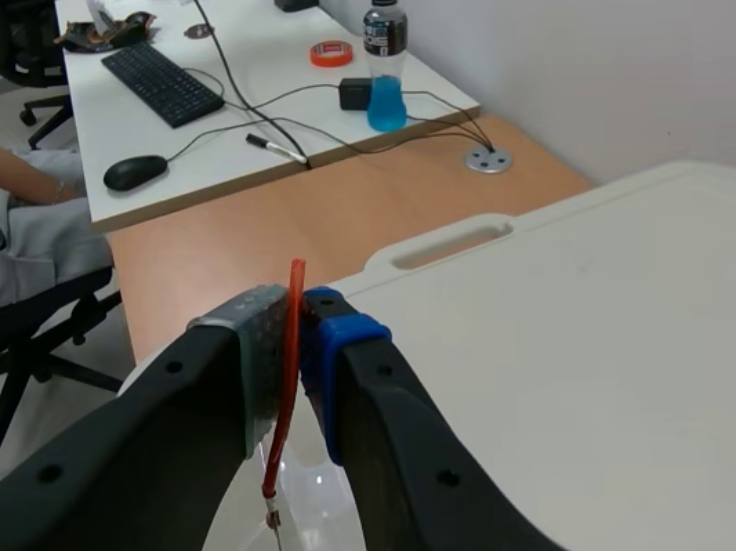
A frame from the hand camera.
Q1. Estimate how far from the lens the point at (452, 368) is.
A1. The range from the camera to the point at (452, 368) is 35 cm.

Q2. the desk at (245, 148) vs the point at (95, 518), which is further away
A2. Checking the desk at (245, 148) against the point at (95, 518), the farther from the camera turns out to be the desk at (245, 148).

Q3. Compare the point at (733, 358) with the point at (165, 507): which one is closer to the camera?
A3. Of the point at (733, 358) and the point at (165, 507), nearest the camera position is the point at (165, 507).

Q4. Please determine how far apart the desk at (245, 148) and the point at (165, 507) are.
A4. The distance of the desk at (245, 148) from the point at (165, 507) is about 89 cm.

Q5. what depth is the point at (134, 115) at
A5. Measured from the camera, the point at (134, 115) is 102 cm away.

